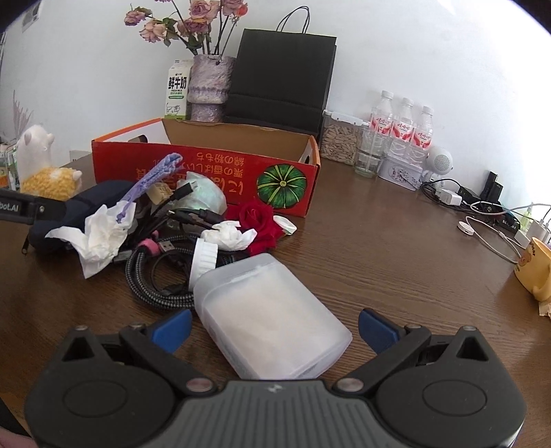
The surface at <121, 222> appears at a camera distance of 17.9cm.
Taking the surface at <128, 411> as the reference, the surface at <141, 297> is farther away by 12.4cm.
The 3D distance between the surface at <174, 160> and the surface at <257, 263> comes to 13.0cm.
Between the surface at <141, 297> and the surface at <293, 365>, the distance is 11.8cm.
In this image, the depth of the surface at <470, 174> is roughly 60.2cm.
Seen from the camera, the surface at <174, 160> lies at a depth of 21.4cm.
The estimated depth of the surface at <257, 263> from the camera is 16.8cm.
